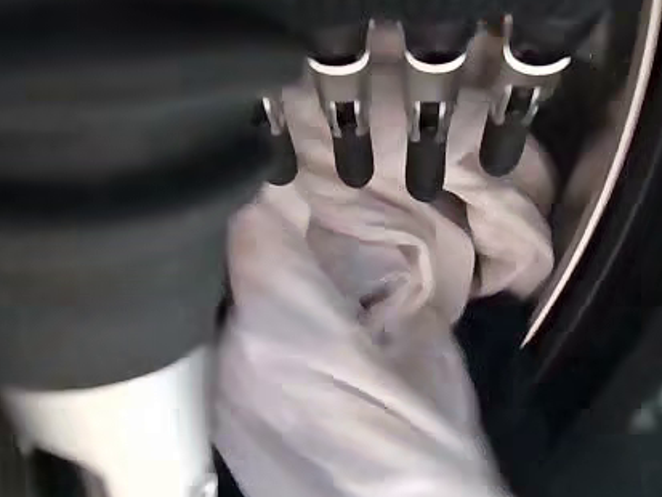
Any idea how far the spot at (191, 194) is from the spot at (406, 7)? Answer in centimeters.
around 3.6 centimeters
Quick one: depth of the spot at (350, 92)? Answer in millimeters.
around 129 millimeters
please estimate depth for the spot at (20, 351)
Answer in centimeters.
around 7.2 centimeters
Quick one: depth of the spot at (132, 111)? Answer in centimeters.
around 5.5 centimeters
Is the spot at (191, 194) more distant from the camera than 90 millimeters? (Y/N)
N
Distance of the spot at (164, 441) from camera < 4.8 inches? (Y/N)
Y
